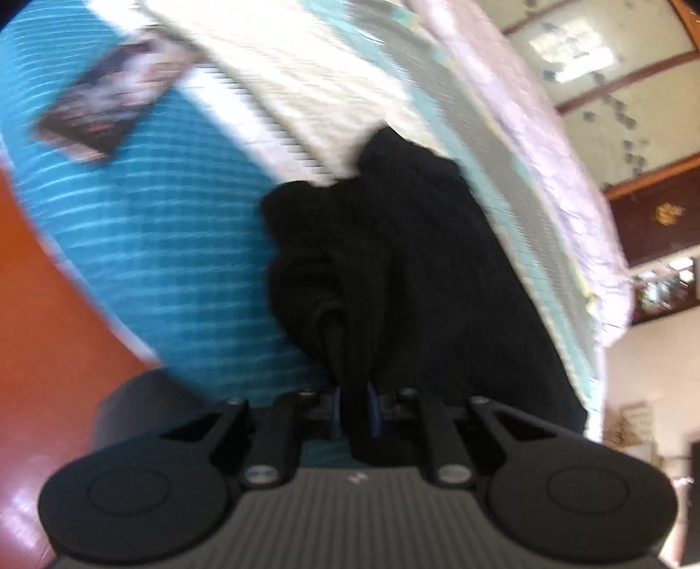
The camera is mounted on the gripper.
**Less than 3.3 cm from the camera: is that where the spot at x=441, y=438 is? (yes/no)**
No

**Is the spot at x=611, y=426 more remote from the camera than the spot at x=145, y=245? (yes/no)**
Yes

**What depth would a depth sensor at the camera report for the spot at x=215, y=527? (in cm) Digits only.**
4.3

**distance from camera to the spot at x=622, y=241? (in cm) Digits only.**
209.8

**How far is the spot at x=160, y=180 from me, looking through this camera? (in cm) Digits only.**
18.2

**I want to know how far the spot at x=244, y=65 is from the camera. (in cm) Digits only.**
25.2

